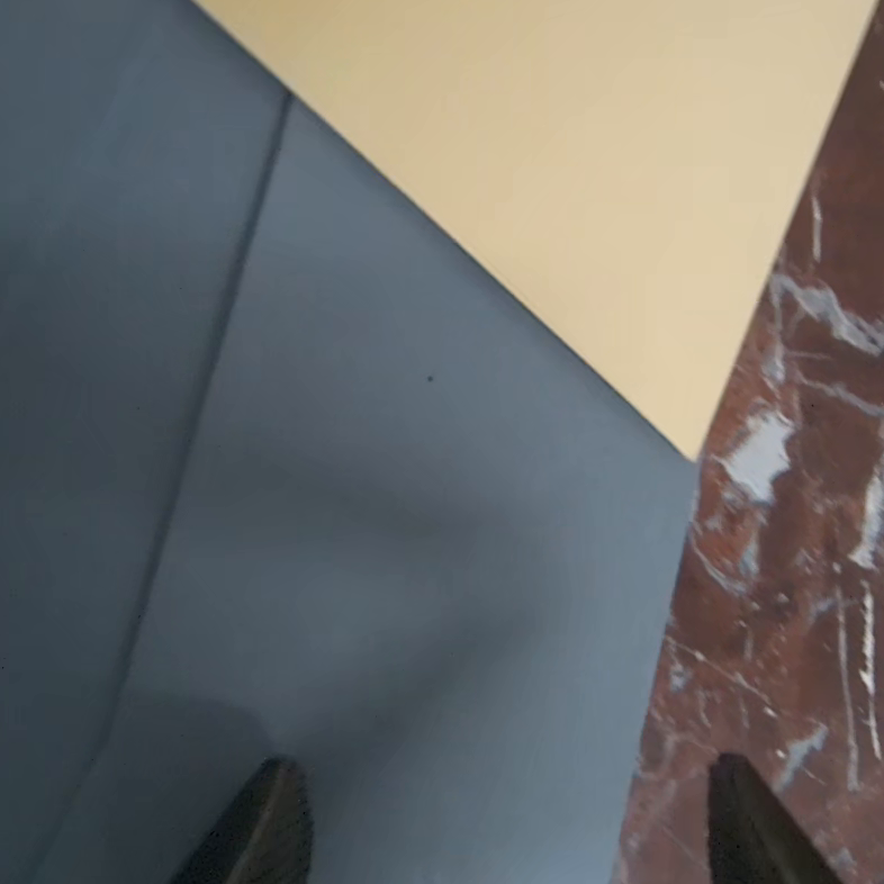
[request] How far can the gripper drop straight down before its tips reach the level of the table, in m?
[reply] 0.018 metres
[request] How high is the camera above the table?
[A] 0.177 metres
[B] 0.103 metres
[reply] [B] 0.103 metres
